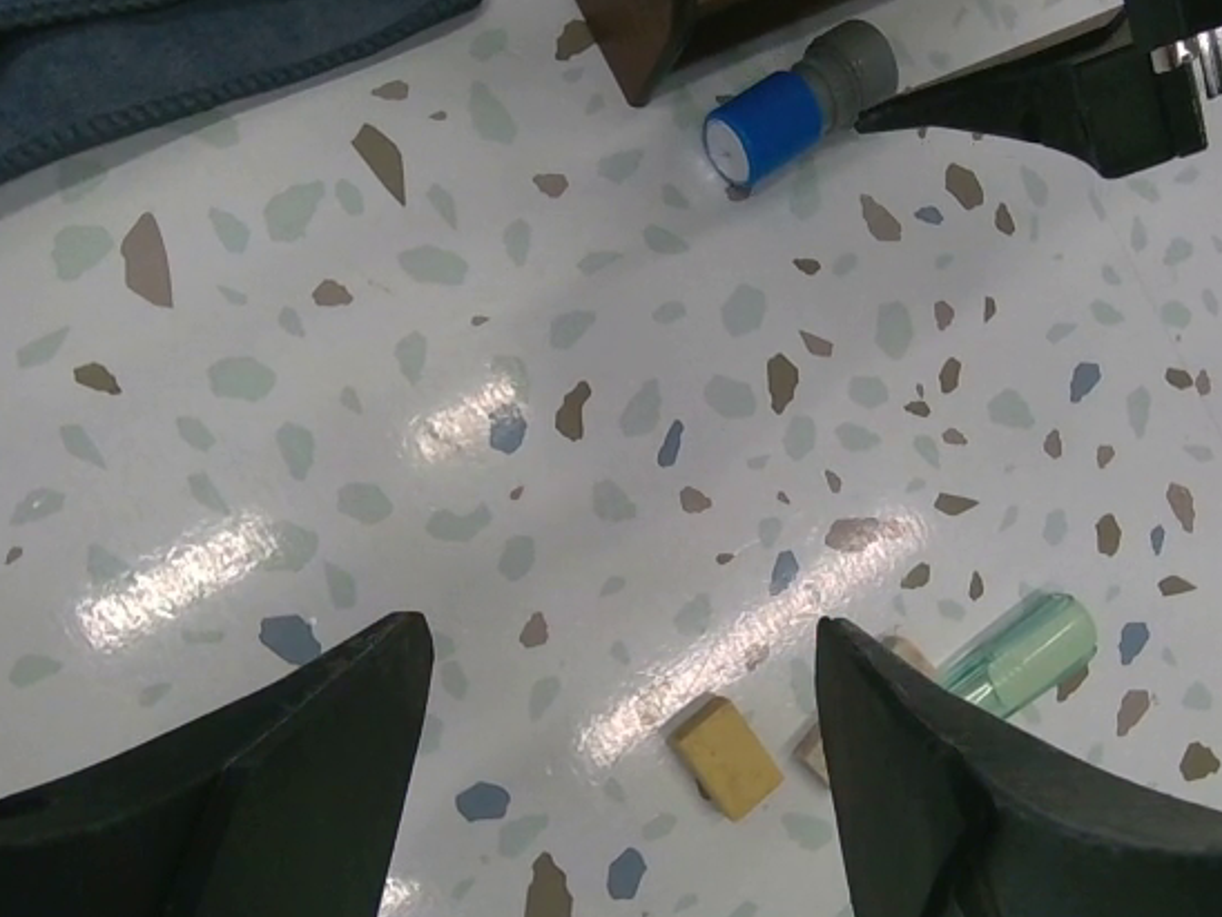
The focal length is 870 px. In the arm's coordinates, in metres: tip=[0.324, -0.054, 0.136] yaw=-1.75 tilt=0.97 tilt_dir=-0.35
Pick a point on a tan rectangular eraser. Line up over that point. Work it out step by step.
Tan rectangular eraser: pixel (714, 739)
Where the gripper would land: (532, 607)
Gap right in the image ≈ 0.056 m
Gap up in the image ≈ -0.041 m
Image right, in the arm's axes = (cos(yaw), sin(yaw)) = (cos(-1.75), sin(-1.75)) = (-0.178, -0.984)
Image up, in the arm's axes = (-sin(yaw), cos(yaw)) = (0.984, -0.178)
Move = gap right × image right + gap up × image up = 0.056 × (-0.178, -0.984) + (-0.041) × (0.984, -0.178) = (-0.050, -0.048) m
Target = tip + move = (0.324, -0.054) + (-0.050, -0.048) = (0.274, -0.102) m
Length of the move = √((-0.050)² + (-0.048)²) = 0.069 m
Lined up before the move (within 0.02 m)? 0.069 ≥ 0.02, so no
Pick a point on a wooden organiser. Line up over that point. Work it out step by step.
Wooden organiser: pixel (661, 7)
Where the gripper would land: (532, 607)
Gap right in the image ≈ 0.027 m
Gap up in the image ≈ 0.173 m
Image right, in the arm's axes = (cos(yaw), sin(yaw)) = (cos(-1.75), sin(-1.75)) = (-0.178, -0.984)
Image up, in the arm's axes = (-sin(yaw), cos(yaw)) = (0.984, -0.178)
Move = gap right × image right + gap up × image up = 0.027 × (-0.178, -0.984) + 0.173 × (0.984, -0.178) = (0.165, -0.057) m
Target = tip + move = (0.324, -0.054) + (0.165, -0.057) = (0.489, -0.111) m
Length of the move = √(0.165² + (-0.057)²) = 0.175 m
Lined up before the move (within 0.02 m)? 0.175 ≥ 0.02, so no
